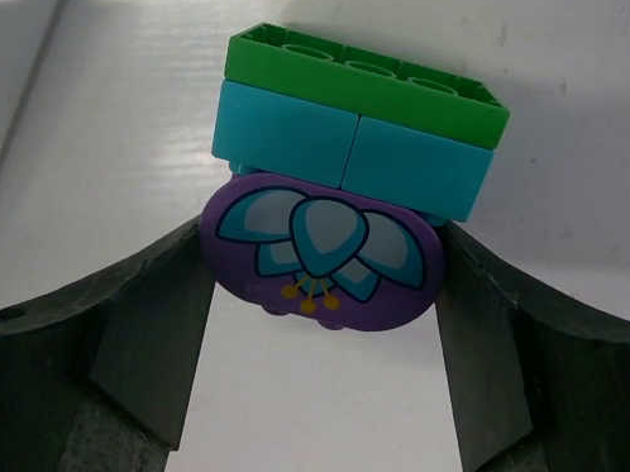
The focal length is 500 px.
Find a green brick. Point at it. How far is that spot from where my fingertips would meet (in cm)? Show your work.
Where the fingertips would meet: at (323, 227), depth ≈ 14.9 cm
Green brick: at (271, 57), depth ≈ 10.8 cm
Ahead = object depth - fingertip depth = 10.8 - 14.9 = -4.1 cm
Right of the fingertips ≈ -1.0 cm
Down from the fingertips ≈ -4.2 cm
Total distance = √(ahead² + right² + down²) = √((-4.1)² + (-1.0)² + (-4.2)²) = 6.0 cm
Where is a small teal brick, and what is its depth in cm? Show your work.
Pixel: (420, 171)
Opposite edges: (350, 151), (479, 188)
Size in pixels = √((479 - 350)² + (188 - 151)²) = 134 px
Real size ≈ 3.1 cm
Distance = focal length · real size / size in pixels = 500 · 3.1 / 134 = 11.6 cm
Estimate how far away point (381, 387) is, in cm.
18.5
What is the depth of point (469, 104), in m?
0.11
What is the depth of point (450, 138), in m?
0.11
